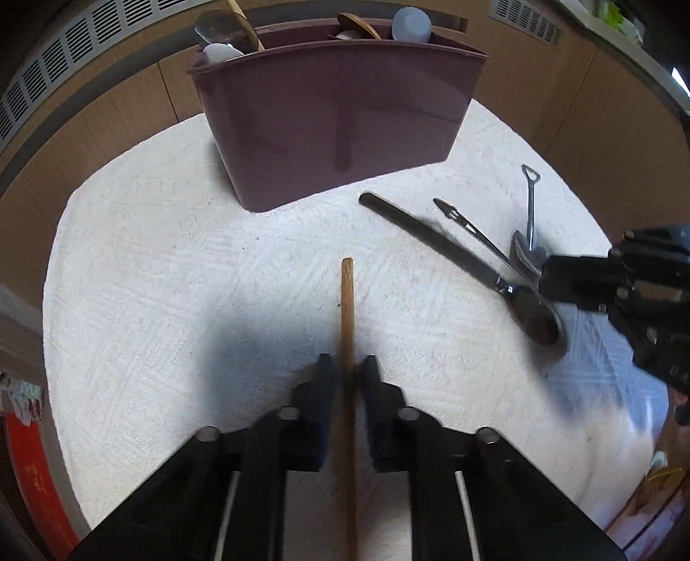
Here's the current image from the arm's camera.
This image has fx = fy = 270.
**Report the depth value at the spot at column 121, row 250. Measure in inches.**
Roughly 5.8 inches from the viewpoint.

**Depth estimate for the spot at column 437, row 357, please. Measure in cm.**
It's roughly 12.9 centimeters from the lens.

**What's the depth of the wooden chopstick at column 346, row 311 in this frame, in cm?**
It's about 13.7 centimeters away.

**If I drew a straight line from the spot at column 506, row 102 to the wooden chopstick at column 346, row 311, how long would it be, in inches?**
My estimate is 24.2 inches.

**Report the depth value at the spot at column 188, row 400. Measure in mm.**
I'd say 113 millimeters.

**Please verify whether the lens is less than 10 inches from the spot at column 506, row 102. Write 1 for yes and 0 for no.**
0

